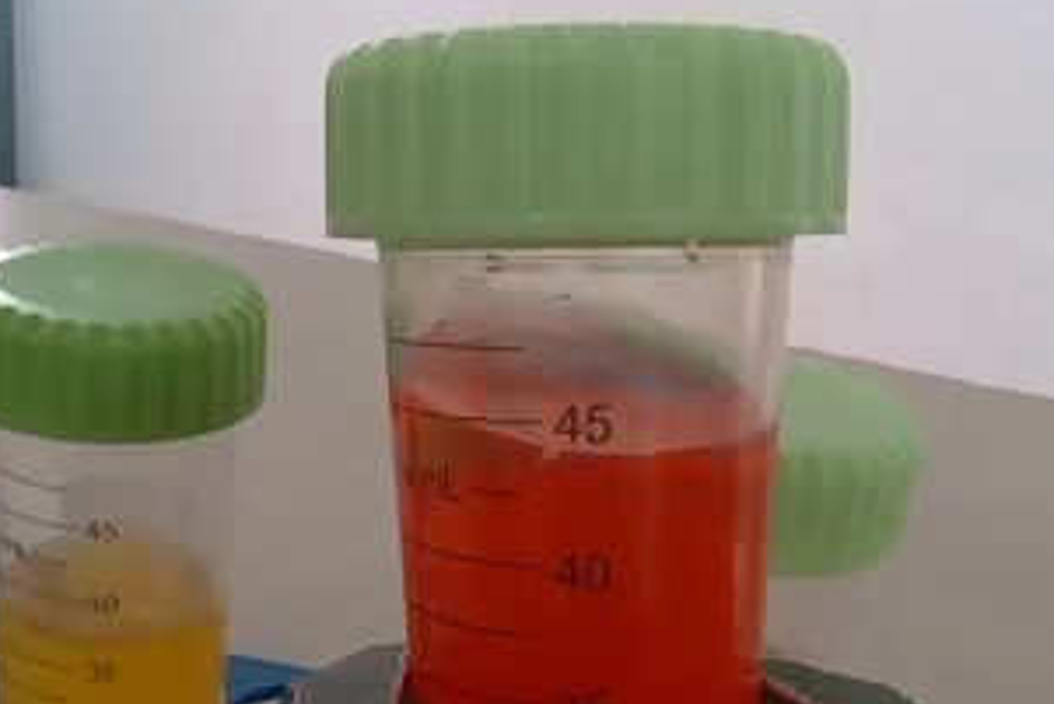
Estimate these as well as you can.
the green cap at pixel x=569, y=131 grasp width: 1.2 centimetres
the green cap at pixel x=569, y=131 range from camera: 7.5 centimetres
